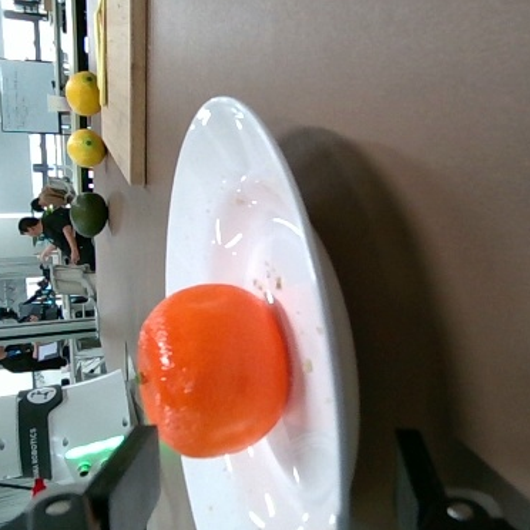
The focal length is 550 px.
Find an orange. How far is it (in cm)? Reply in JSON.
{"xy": [214, 349], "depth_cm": 21.2}
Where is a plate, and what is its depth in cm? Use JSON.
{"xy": [268, 502], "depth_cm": 24.1}
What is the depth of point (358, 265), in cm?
19.1
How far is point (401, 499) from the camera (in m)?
0.135
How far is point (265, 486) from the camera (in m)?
0.247
